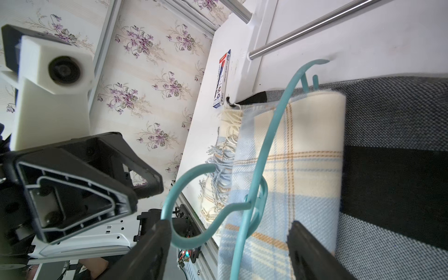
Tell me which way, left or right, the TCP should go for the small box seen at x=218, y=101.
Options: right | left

left

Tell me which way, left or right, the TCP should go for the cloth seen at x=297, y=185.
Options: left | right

right

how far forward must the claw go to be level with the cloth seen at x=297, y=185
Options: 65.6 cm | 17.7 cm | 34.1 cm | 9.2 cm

9.2 cm

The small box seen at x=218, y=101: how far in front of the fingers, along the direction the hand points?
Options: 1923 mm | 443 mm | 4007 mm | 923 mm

443 mm

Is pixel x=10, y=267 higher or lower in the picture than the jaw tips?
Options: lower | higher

lower

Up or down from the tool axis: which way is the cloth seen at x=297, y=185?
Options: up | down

down

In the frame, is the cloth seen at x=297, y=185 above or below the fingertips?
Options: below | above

above

